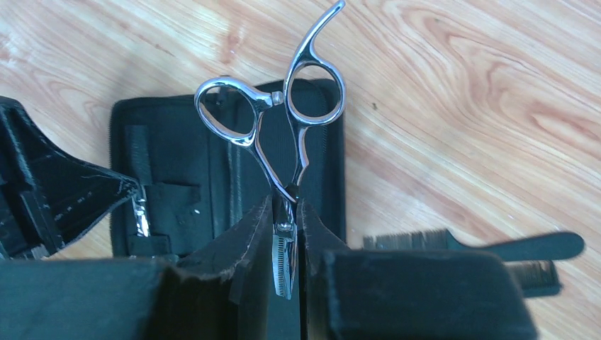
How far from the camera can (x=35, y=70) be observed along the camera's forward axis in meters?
0.290

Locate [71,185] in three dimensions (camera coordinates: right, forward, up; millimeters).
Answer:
(-156, 207, -12)

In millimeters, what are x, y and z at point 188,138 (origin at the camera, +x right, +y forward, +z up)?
(-93, 261, 26)

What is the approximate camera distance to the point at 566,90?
0.710 feet

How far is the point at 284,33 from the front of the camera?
9.72 inches

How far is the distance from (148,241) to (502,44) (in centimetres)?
33.1

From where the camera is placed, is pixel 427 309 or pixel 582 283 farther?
pixel 582 283

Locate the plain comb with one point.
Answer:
[535, 273]

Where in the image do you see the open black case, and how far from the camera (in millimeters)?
[177, 163], 265 millimeters

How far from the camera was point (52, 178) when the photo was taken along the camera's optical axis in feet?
0.635

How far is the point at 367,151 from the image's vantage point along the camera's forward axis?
9.61 inches

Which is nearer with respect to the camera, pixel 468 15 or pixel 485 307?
pixel 485 307

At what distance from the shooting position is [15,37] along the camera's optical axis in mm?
290

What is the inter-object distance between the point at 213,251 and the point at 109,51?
0.905 ft

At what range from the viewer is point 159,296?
0.112 ft

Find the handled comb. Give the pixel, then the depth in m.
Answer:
(511, 248), 0.231 m

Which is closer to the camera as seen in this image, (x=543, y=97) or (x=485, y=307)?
(x=485, y=307)

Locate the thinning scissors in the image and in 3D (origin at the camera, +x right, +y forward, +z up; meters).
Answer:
[287, 194], at (-0.005, 0.145, -0.012)

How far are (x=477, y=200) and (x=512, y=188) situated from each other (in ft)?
0.086

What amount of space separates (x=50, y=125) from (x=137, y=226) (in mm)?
135

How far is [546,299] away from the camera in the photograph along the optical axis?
23.1 cm
